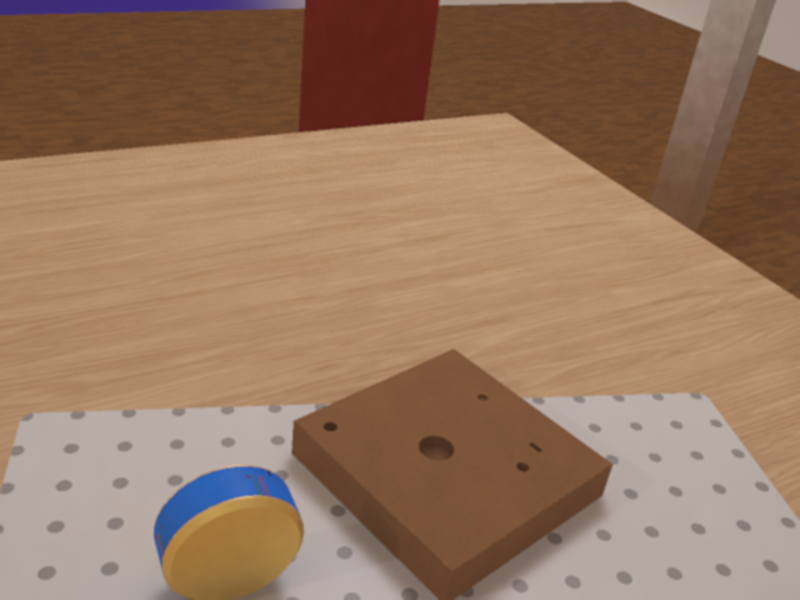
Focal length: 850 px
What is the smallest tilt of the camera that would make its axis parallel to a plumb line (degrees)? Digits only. 58
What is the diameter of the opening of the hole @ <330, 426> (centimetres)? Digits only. 1.0
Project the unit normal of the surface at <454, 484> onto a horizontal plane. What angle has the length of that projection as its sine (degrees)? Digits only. 0
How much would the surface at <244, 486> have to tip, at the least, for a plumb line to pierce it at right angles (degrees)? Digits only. 10
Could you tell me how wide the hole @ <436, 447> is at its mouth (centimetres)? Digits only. 2.6
